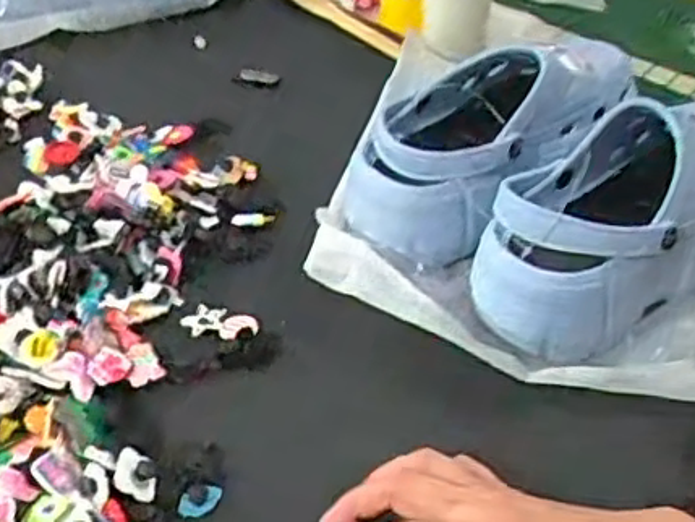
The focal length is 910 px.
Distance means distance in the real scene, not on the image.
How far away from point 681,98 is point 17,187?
72.8cm

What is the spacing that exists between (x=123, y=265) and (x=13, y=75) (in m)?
0.291

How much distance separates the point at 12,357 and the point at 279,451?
0.534 ft

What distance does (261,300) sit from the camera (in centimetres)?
59.5

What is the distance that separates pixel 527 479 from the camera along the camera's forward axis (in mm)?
554

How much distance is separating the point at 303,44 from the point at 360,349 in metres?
0.407

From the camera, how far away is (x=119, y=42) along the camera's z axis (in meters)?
0.863

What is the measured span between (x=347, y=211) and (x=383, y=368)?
12.4cm

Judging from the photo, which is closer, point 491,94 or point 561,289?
point 561,289

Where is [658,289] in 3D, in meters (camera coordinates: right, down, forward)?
(0.199, 0.018, 0.577)

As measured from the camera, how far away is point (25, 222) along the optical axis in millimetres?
632

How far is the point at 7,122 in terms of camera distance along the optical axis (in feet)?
2.464

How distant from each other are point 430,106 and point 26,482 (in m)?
0.383

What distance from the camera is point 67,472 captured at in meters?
0.478

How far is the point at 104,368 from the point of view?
535 millimetres

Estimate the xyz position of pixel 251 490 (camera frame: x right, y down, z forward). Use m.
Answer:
(-0.052, 0.125, 0.497)

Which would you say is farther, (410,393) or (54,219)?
(54,219)

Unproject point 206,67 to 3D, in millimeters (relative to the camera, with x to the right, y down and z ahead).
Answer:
(-134, -184, 865)

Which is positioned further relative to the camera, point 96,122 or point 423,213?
point 96,122

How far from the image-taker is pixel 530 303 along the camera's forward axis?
1.753 feet

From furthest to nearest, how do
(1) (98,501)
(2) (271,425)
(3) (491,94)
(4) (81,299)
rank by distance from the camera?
(3) (491,94) → (4) (81,299) → (2) (271,425) → (1) (98,501)

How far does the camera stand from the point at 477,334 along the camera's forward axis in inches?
22.05

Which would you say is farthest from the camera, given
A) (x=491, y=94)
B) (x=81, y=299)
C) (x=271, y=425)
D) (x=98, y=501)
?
(x=491, y=94)
